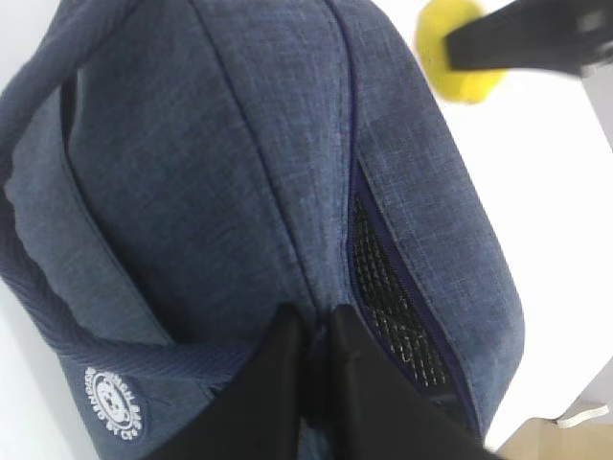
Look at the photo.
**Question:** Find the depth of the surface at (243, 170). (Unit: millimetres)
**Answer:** 110 millimetres.

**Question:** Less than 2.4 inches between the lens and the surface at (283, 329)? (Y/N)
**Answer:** N

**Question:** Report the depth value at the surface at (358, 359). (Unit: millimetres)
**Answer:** 91 millimetres, roughly.

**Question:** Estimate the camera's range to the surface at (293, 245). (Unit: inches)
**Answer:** About 4.3 inches.

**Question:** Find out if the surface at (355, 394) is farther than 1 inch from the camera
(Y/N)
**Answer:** Y

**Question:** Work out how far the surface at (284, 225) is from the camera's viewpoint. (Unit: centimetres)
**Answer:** It's 10.9 centimetres away.

